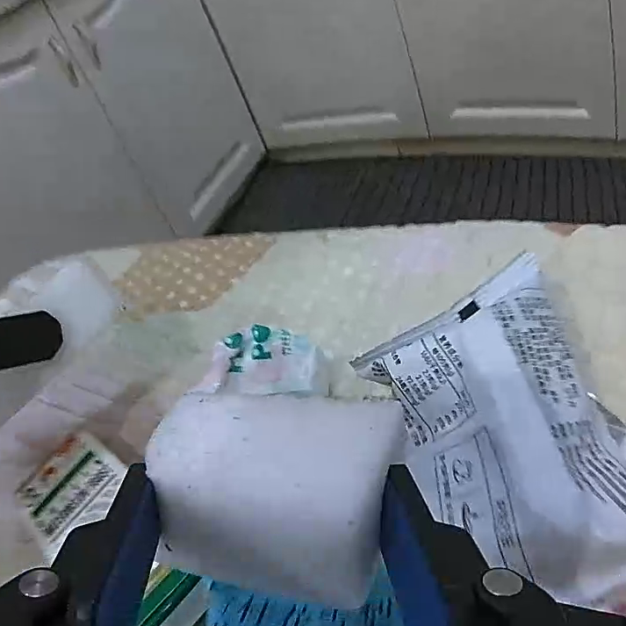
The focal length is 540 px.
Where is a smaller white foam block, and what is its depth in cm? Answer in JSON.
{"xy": [275, 500], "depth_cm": 10.3}
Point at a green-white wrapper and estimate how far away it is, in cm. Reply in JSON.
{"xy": [268, 355], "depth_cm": 20.4}
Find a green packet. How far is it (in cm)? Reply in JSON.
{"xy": [77, 483], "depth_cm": 21.2}
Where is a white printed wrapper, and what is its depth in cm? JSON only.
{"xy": [507, 438], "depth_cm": 14.7}
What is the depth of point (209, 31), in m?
1.168
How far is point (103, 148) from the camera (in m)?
0.954
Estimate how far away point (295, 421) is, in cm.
11.8
